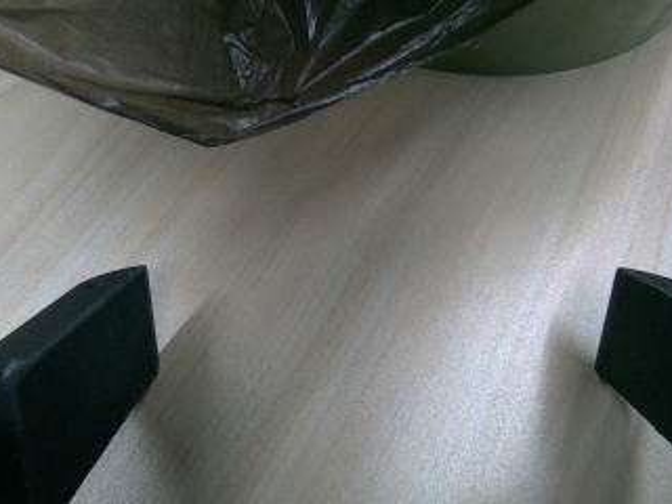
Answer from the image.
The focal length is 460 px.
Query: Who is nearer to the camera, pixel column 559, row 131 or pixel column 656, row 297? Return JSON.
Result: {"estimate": "pixel column 656, row 297"}
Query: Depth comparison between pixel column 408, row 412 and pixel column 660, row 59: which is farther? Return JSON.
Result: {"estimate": "pixel column 660, row 59"}
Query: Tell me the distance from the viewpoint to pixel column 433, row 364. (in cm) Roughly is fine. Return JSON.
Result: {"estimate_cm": 10}
